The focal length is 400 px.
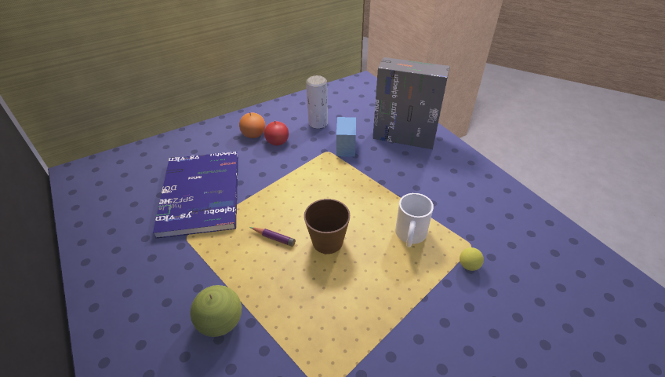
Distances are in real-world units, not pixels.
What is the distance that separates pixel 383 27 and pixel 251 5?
49.21 inches

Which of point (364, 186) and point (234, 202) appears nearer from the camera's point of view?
point (234, 202)

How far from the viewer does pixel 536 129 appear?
258.3 cm

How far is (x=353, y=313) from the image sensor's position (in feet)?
2.303

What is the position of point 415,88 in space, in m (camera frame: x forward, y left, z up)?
(0.930, -0.190, 0.230)

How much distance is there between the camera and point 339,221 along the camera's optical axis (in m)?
0.809

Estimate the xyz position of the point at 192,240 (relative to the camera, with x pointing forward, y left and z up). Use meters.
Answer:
(0.822, 0.284, -0.106)

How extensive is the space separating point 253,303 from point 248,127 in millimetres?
478

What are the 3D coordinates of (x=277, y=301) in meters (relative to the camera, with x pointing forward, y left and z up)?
(0.721, 0.097, -0.200)

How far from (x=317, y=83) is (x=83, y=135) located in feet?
2.017

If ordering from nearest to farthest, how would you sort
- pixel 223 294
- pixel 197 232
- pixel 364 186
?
pixel 223 294, pixel 197 232, pixel 364 186

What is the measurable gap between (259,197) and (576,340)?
0.656 metres

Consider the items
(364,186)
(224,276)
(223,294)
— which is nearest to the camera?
(223,294)

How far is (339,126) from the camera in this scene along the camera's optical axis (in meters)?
0.990

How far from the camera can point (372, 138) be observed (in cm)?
106.2

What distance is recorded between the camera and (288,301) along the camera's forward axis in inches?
28.37

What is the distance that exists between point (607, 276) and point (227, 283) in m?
0.706

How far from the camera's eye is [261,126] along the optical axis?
1039mm

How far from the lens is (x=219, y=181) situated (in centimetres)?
92.1

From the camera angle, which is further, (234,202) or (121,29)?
(121,29)

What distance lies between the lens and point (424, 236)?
2.647 feet

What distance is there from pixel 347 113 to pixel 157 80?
511 millimetres

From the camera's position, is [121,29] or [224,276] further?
[121,29]
